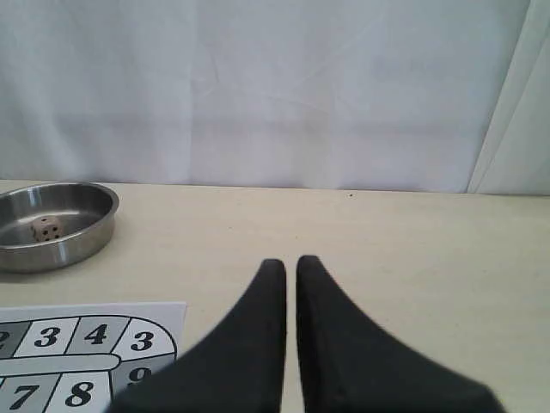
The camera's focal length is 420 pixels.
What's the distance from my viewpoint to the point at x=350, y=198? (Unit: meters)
Somewhere near 0.700 meters.
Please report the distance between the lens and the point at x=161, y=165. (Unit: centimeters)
It's roughly 72.2 centimeters from the lens.
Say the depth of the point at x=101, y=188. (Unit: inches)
Maybe 23.7 inches.
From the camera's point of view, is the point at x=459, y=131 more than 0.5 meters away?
yes
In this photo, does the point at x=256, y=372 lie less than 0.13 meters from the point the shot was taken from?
yes
